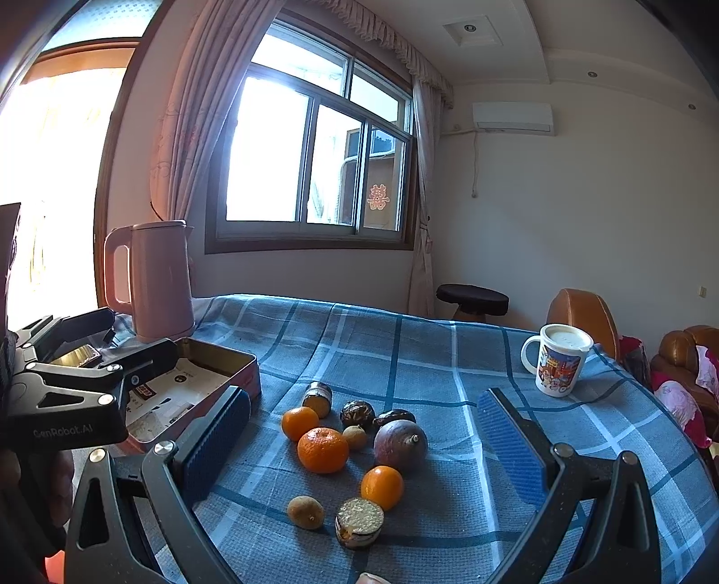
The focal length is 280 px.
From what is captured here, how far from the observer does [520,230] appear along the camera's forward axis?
2.079 meters

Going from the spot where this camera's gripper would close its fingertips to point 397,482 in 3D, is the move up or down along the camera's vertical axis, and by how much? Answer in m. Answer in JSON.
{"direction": "down", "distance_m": 0.100}

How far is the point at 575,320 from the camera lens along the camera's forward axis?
101.3cm

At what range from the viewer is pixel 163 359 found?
0.119 metres

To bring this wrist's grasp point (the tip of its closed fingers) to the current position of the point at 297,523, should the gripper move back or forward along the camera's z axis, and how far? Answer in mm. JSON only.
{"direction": "forward", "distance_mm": 24}

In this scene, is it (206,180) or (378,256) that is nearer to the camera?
(206,180)

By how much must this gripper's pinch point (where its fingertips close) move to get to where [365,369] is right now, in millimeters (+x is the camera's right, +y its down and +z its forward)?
(3, 56, 292)

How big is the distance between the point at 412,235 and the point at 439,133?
1103mm

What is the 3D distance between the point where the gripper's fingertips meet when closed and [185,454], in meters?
0.087

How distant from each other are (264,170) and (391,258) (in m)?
1.274

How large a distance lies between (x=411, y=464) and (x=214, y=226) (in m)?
1.264

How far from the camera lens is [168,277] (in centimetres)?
41.8

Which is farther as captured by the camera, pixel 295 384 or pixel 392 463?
pixel 295 384

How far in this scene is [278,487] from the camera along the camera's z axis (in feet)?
0.635

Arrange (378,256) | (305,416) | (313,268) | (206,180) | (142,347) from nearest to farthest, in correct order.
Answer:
(142,347) < (305,416) < (206,180) < (313,268) < (378,256)

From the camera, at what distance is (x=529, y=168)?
1887 mm

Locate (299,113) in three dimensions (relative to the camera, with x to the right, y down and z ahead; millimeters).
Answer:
(-386, -1202, 1353)

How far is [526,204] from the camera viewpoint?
1985 millimetres

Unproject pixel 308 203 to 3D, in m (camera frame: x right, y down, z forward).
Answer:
(-0.331, -0.640, 1.565)

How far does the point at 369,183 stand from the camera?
2.032 metres

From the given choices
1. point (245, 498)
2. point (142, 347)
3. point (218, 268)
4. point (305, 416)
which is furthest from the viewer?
point (218, 268)

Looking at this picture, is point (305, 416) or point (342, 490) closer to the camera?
point (342, 490)

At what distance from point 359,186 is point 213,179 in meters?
1.110

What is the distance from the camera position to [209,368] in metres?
0.366

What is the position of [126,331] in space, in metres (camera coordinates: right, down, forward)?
(-0.495, 0.046, 0.417)

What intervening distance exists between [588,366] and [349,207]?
184.5 cm

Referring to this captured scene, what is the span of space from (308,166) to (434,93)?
1638 millimetres
